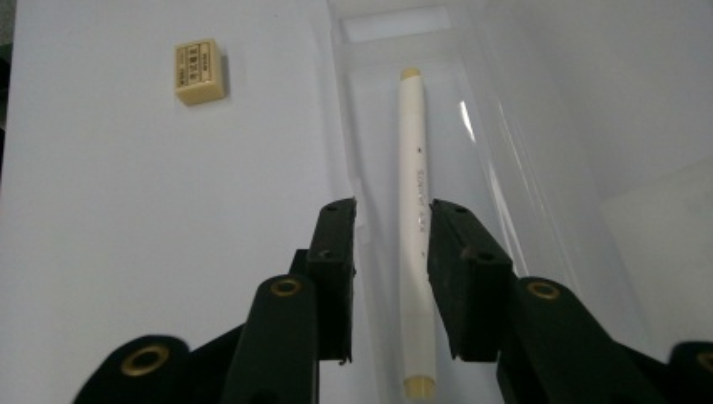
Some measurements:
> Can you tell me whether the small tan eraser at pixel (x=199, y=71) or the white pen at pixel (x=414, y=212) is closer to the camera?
The white pen, I think.
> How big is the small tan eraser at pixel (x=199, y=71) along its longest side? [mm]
It's about 34 millimeters long.
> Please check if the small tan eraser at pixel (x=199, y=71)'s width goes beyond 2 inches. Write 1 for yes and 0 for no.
0
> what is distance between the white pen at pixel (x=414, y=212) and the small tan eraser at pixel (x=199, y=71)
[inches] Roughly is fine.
roughly 5 inches
